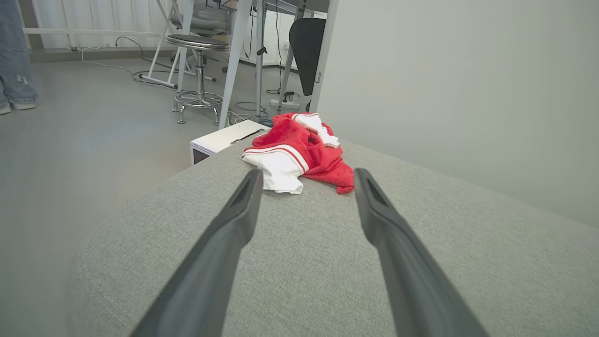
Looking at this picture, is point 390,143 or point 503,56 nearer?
point 503,56

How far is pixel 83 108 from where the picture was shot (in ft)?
4.372

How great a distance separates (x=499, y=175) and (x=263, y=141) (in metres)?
0.677

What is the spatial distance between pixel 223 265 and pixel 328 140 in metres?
0.378

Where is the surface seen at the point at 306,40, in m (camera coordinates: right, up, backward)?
(0.045, 0.682, -1.286)

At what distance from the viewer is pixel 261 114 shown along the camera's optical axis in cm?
162.6

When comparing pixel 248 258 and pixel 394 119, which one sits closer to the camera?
pixel 248 258

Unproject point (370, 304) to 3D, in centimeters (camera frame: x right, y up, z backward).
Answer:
(7.1, -14.3, -22.2)

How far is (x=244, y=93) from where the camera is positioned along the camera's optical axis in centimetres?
202.3

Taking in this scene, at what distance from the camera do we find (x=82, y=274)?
0.763ft

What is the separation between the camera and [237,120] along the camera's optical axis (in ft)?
4.869

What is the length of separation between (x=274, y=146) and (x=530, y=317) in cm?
38.0

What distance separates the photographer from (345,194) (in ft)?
1.168

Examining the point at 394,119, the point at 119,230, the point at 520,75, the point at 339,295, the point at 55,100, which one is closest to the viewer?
the point at 339,295

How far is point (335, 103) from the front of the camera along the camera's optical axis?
0.801 metres

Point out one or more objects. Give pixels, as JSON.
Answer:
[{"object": "stool", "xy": [199, 70]}]

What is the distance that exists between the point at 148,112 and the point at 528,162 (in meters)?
1.792

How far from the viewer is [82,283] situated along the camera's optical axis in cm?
22.7
